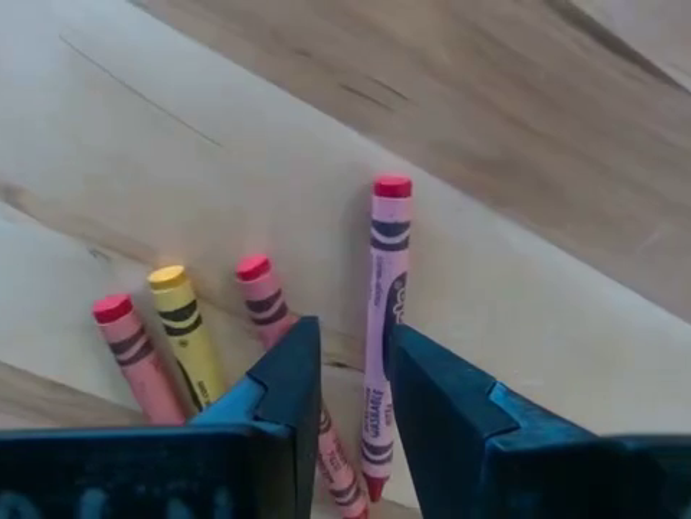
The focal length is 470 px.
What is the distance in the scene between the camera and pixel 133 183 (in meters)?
0.098

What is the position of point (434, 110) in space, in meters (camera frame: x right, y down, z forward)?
(0.019, -0.032, 0.102)

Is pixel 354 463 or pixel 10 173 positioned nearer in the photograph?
pixel 10 173

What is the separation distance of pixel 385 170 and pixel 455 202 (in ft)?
0.061

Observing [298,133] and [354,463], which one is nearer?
[298,133]

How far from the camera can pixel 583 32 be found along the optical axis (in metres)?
0.100

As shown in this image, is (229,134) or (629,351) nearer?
(229,134)

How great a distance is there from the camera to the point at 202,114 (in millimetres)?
95

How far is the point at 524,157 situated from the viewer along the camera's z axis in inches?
4.27

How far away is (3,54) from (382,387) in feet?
0.358

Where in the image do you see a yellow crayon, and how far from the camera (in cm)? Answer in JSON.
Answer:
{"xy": [180, 325], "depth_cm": 10.4}

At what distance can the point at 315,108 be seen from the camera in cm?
9.8

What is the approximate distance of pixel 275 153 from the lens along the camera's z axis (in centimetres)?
10.0

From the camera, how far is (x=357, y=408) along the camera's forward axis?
4.97 inches

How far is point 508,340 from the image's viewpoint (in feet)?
0.412

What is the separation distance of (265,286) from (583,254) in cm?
7.9

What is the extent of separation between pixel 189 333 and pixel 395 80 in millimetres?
72

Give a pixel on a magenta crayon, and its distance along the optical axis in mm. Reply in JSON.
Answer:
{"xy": [385, 274], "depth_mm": 107}

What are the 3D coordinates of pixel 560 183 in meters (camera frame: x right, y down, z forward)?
(0.050, -0.018, 0.112)
